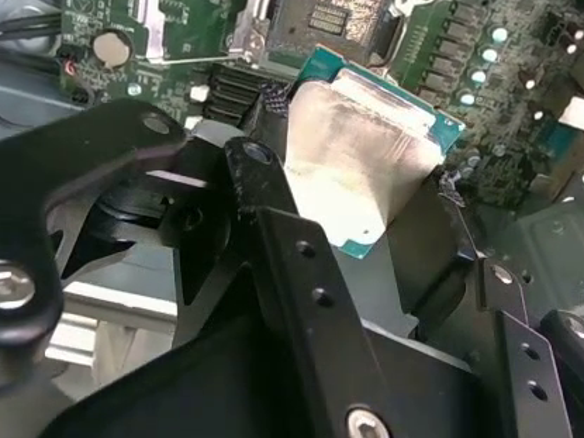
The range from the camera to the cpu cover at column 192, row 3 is 301 mm.
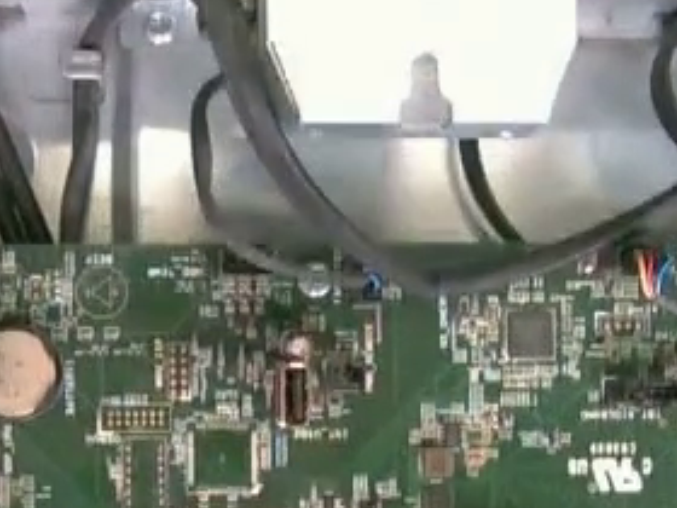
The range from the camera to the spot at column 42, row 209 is 239 mm.
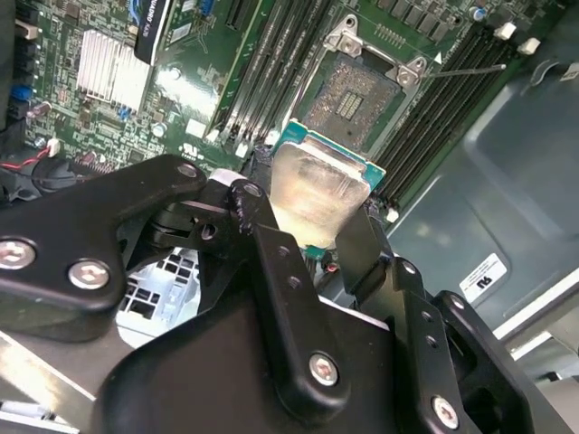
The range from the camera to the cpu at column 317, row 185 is 143 mm.
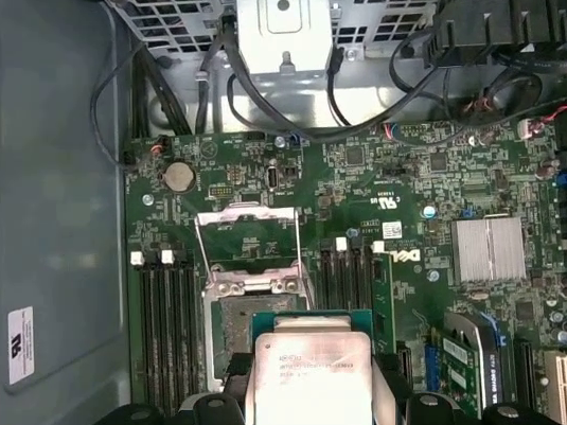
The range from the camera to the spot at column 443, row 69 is 270 mm.
